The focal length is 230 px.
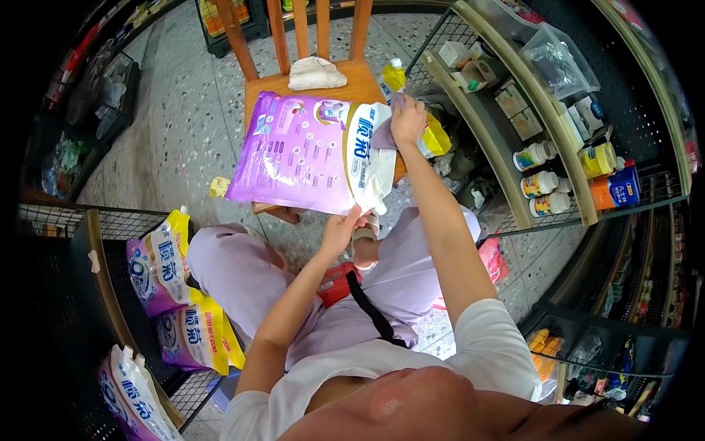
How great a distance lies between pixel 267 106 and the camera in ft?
1.374

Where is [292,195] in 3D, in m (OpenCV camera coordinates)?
(-0.140, -0.056, 0.433)

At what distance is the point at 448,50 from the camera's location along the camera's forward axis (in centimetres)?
48.5

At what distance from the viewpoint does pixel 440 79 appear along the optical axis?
0.525 meters

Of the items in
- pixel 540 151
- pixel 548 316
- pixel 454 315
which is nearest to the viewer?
pixel 454 315

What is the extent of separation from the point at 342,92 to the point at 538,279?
1392 mm

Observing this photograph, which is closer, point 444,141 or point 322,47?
point 322,47

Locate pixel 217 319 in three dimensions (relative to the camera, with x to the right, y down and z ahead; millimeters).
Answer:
(-481, 316, 579)

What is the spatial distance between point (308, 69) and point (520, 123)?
2.044 feet

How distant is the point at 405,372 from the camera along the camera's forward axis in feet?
0.259

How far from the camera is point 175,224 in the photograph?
58.4 cm

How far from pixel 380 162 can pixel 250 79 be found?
1.371ft

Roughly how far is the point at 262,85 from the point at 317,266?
467 millimetres

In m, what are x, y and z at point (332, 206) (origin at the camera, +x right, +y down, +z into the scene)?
(-0.062, -0.035, 0.456)

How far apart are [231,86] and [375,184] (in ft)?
3.297

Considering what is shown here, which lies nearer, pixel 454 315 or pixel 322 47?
pixel 454 315

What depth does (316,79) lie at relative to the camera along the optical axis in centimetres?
45.2

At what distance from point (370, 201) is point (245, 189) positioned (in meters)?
0.262

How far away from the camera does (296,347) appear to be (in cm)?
44.8

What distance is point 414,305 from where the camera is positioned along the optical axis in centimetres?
50.6

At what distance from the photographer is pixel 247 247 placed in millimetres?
421

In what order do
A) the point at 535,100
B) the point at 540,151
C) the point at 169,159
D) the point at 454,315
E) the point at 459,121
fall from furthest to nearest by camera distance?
1. the point at 169,159
2. the point at 459,121
3. the point at 540,151
4. the point at 535,100
5. the point at 454,315

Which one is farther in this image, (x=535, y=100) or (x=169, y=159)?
(x=169, y=159)
